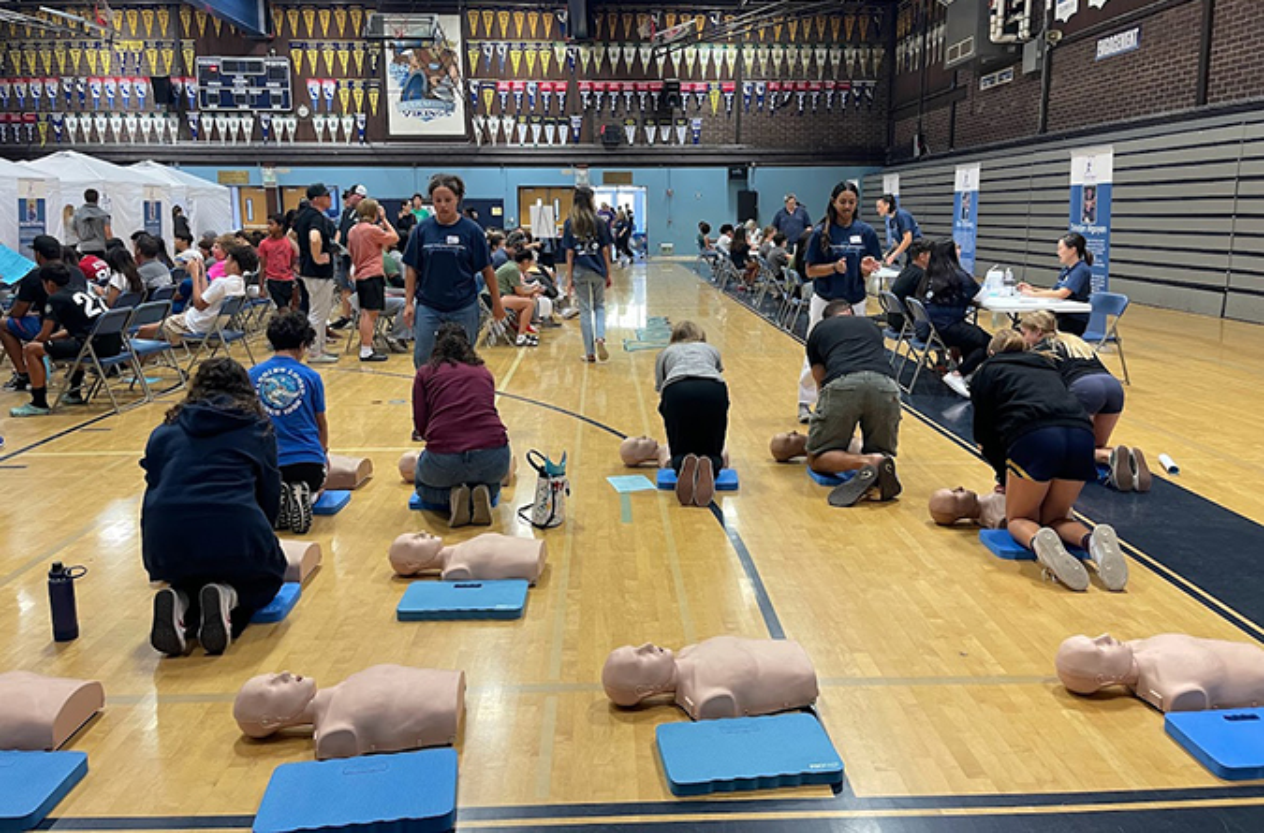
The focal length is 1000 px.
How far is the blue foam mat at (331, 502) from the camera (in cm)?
545.3
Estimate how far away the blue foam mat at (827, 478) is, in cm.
589.5
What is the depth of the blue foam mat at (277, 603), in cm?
401.2
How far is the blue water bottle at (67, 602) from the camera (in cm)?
381.2
